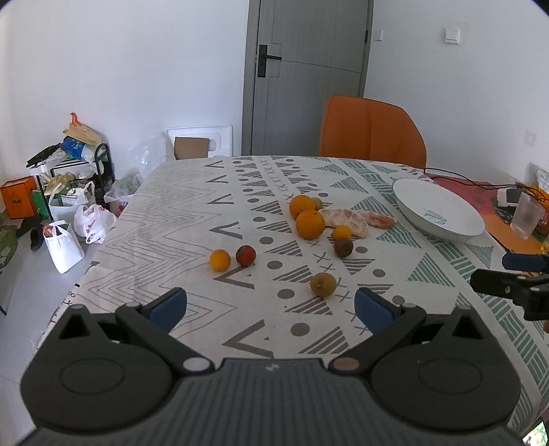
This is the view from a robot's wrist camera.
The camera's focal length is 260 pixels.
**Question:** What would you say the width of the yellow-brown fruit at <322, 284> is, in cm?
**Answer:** 2.7 centimetres

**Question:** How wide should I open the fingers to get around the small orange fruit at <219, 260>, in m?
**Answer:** 0.025 metres

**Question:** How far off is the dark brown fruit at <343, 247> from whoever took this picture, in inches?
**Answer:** 12.5 inches

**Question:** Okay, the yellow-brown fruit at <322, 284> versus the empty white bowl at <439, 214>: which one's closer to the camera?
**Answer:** the yellow-brown fruit

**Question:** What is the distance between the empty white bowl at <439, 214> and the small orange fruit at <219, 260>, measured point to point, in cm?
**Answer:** 43.1 centimetres

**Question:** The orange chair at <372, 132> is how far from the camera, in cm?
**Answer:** 88.7 centimetres

